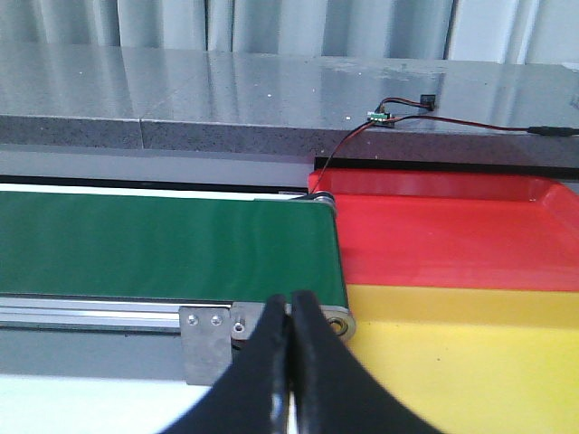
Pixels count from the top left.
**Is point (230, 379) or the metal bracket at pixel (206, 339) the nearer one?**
Going with point (230, 379).

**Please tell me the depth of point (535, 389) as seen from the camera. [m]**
Roughly 0.317 m.

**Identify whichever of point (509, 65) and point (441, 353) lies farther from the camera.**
My answer is point (509, 65).

